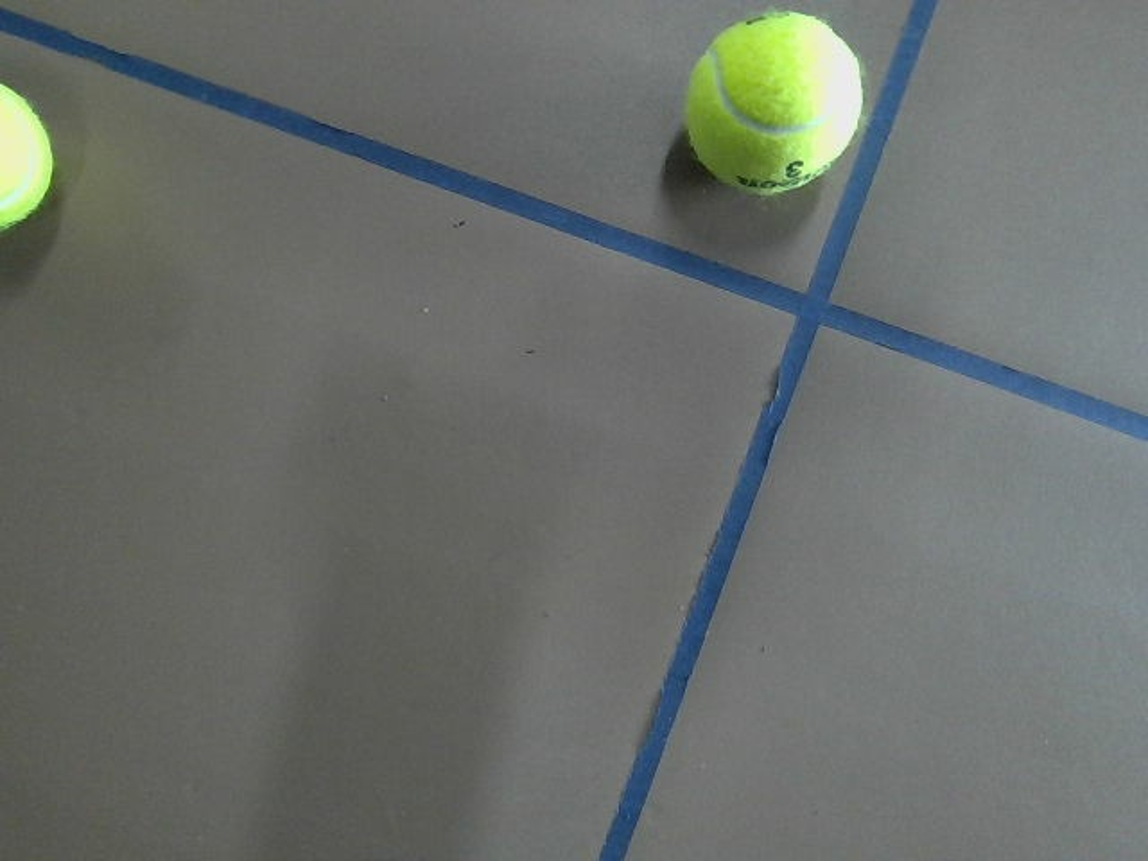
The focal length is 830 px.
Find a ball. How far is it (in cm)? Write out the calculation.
Pixel: (775, 85)
Edge pixels: (713, 42), (832, 161)
Size in pixels = sqrt((832 - 713)^2 + (161 - 42)^2) = 168 px
Physical size ≈ 6.5 cm
Depth = focal length * physical size / size in pixels = 830 * 6.5 / 168 = 32.1 cm
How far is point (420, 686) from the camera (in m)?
0.361
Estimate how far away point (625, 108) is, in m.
0.369
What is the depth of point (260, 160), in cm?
37.1
